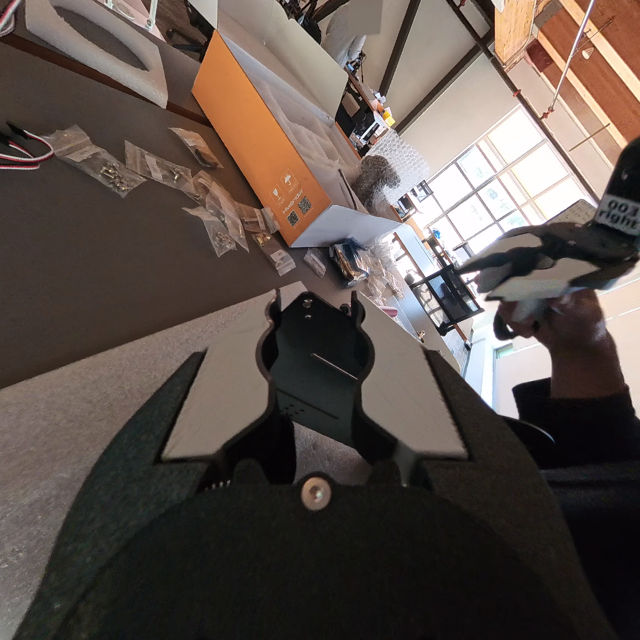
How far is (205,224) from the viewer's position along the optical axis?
27.2cm

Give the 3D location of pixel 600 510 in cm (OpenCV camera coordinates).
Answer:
(23.4, 15.9, 22.4)

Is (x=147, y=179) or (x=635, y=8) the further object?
(x=635, y=8)

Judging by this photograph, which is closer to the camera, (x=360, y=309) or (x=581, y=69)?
(x=360, y=309)

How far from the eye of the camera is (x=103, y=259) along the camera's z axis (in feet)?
0.648

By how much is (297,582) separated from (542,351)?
455.0cm

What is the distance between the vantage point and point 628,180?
22.8 centimetres

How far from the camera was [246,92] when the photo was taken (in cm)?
34.9

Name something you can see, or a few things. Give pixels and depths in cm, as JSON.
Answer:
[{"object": "orange box", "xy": [256, 145], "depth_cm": 36.1}, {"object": "flat black plate", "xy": [311, 360], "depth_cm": 15.6}, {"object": "dark table", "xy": [69, 259], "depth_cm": 18.2}, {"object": "pale foam sheet", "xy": [86, 398], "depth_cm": 15.3}]

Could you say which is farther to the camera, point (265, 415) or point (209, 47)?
point (209, 47)

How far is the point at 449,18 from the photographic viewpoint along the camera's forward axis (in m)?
4.788

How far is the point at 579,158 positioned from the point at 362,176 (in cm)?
600.8

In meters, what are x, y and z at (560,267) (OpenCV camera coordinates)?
(0.207, -0.045, 0.231)

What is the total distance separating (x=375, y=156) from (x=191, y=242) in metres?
0.469

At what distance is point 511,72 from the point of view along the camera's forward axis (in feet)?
14.989

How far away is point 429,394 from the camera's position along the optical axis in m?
0.077

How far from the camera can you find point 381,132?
496.3 centimetres

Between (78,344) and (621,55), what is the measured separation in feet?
17.090
